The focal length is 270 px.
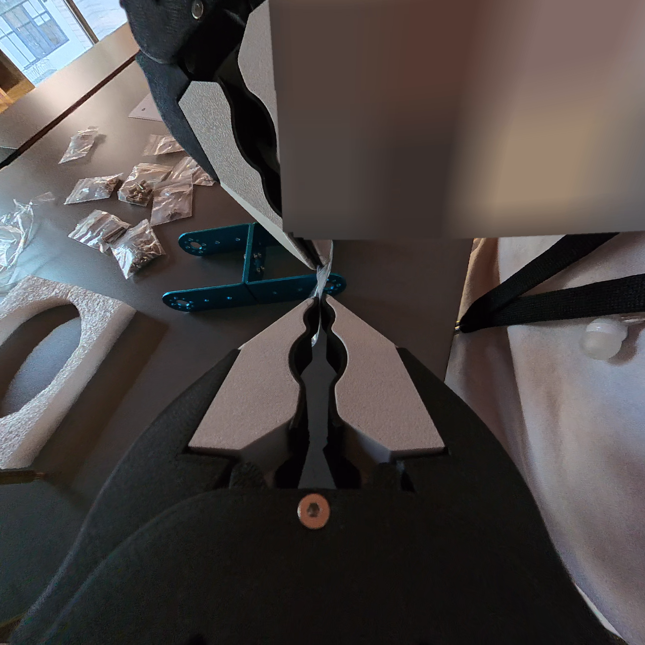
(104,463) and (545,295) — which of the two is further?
(104,463)

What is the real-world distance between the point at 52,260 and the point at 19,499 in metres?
0.208

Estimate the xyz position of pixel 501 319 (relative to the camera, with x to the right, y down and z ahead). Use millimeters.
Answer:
(107, -2, 162)

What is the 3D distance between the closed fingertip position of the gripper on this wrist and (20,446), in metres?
0.202

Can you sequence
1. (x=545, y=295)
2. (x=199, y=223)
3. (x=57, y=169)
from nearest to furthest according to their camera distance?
(x=545, y=295) < (x=199, y=223) < (x=57, y=169)

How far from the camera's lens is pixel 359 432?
0.068 metres

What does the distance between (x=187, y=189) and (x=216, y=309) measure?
0.154 m

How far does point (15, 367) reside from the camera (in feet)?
0.679

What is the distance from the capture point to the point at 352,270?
19.7cm

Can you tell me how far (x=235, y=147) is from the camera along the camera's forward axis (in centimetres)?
12.6

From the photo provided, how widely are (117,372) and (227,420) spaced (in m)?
0.169

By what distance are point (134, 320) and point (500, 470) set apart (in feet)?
0.788

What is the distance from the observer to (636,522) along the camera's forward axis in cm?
10.1

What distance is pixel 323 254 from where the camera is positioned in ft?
0.435

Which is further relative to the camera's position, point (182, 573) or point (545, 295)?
point (545, 295)

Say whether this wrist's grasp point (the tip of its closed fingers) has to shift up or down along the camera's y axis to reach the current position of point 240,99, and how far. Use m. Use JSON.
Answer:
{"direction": "up", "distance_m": 0.090}

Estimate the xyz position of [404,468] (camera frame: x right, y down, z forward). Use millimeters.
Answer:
(18, 33, 61)

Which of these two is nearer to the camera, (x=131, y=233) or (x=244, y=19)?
(x=244, y=19)

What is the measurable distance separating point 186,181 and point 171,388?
0.217 meters

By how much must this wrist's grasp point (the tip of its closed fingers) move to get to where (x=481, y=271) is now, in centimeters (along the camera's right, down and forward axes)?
(11.2, -2.2, 3.7)

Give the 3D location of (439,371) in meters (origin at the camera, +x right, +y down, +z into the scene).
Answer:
(0.067, 0.028, 0.155)

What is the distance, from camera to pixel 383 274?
0.627 feet

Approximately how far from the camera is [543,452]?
0.134 metres

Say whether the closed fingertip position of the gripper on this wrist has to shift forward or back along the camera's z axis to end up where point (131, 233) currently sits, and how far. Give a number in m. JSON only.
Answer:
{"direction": "forward", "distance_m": 0.098}

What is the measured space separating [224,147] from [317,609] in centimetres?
16.0

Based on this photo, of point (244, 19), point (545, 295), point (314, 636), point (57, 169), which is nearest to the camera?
point (314, 636)

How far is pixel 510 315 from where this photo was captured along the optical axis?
15.6cm
